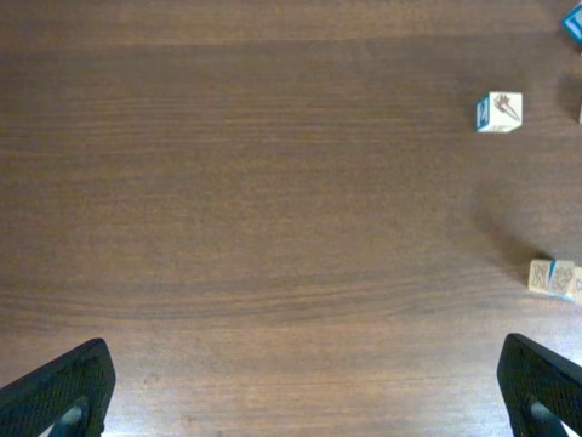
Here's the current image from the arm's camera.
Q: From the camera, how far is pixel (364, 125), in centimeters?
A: 38.5 centimeters
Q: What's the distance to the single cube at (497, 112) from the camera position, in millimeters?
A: 351 millimeters
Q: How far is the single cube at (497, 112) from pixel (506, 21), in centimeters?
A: 11.2 centimeters
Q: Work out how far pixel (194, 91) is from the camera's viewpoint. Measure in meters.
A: 0.392 meters
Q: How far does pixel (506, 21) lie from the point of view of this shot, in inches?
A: 15.2 inches
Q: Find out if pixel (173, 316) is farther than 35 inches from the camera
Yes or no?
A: No
